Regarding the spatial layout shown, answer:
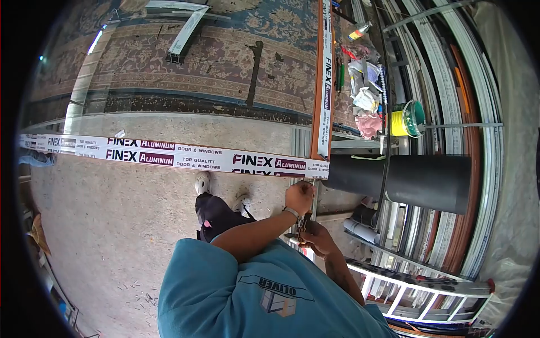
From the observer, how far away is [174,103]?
373 millimetres

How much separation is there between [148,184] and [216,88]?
916 mm

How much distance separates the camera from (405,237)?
44.35 inches

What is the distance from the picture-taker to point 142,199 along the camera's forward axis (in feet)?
2.815

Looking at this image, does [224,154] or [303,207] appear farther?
[303,207]

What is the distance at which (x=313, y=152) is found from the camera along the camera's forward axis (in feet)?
1.621

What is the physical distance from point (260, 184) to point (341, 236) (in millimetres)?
1093

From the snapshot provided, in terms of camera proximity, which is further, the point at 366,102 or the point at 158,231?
the point at 158,231

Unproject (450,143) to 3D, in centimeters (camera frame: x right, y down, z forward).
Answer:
(114.4, -15.9, 78.4)

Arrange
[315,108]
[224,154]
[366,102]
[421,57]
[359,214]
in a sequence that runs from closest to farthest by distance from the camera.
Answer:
1. [224,154]
2. [315,108]
3. [366,102]
4. [421,57]
5. [359,214]

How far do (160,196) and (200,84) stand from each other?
35.89 inches

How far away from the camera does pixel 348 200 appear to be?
5.603ft

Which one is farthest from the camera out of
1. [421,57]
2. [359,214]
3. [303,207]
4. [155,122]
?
[359,214]

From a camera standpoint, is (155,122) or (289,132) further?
(289,132)

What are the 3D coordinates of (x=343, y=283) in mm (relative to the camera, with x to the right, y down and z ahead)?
(155, 317, 371)

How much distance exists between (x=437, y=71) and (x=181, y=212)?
84.47 inches

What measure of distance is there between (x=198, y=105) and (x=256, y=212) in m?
1.010

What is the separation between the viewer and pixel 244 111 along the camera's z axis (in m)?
0.466

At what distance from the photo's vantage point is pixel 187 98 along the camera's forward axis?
0.389m

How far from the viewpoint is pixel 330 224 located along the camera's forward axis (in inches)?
63.82

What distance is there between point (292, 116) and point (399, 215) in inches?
52.41

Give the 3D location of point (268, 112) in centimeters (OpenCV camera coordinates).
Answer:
(-5.1, -16.1, 50.2)

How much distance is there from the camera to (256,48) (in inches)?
18.29
